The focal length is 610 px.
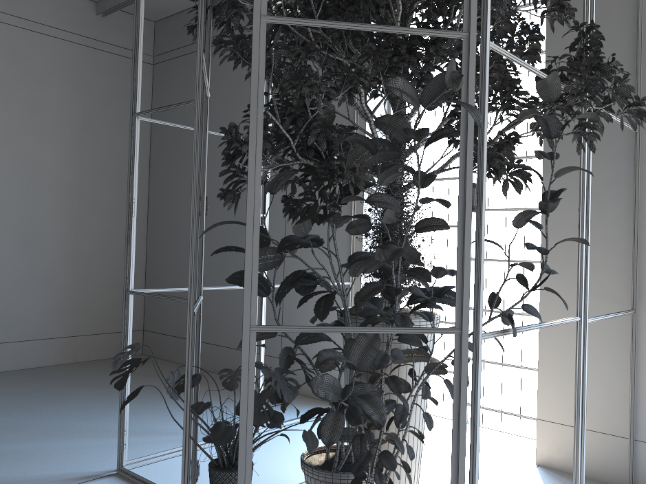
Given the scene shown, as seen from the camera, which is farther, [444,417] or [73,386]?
[73,386]

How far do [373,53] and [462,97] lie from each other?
2.33ft

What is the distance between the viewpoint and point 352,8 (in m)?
2.85

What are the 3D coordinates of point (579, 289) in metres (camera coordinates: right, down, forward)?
(1.30, 0.24, 3.10)

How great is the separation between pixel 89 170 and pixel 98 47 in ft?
4.92

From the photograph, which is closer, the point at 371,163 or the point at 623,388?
the point at 371,163

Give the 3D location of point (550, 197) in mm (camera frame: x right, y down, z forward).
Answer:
(939, -183, 2524)

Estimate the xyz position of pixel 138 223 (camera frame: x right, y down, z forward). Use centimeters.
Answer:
(-236, -23, 779)

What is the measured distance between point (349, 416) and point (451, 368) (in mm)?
3106

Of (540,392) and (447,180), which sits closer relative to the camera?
(540,392)

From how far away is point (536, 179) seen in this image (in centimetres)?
488

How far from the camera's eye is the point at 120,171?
24.8ft

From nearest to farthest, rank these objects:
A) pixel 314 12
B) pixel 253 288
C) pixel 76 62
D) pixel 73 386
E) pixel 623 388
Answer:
pixel 253 288 < pixel 314 12 < pixel 623 388 < pixel 73 386 < pixel 76 62

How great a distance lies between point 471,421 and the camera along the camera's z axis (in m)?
2.28

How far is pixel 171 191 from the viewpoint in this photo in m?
7.55

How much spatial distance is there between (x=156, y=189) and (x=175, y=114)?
0.98 metres

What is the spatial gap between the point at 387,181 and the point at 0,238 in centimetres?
541

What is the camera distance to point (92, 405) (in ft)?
17.5

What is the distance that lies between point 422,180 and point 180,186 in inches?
219

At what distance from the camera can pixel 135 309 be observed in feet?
25.5

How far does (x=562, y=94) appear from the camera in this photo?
2929 millimetres

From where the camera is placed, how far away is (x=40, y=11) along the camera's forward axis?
6.80 m

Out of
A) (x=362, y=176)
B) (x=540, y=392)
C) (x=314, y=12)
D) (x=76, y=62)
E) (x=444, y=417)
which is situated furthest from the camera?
(x=76, y=62)
